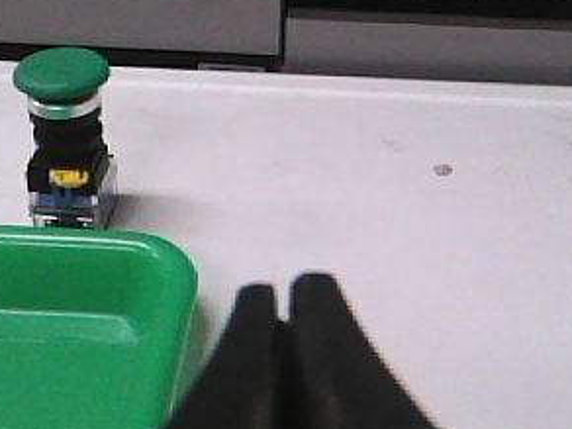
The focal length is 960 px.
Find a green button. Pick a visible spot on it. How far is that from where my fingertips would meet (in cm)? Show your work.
Where the fingertips would meet: pixel (302, 353), depth ~ 11.7 cm
Green button: pixel (63, 73), depth ~ 38.6 cm
Forward = object depth - fingertip depth = 38.6 - 11.7 = 26.9 cm
Right of the fingertips ~ -8.9 cm
Down from the fingertips ~ -3.8 cm
Total distance = sqrt(forward**2 + right**2 + down**2) = sqrt(26.9**2 + (-8.9)**2 + (-3.8)**2) = 28.6 cm
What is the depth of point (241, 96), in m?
0.530
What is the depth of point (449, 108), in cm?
52.2
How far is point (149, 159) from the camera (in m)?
0.474
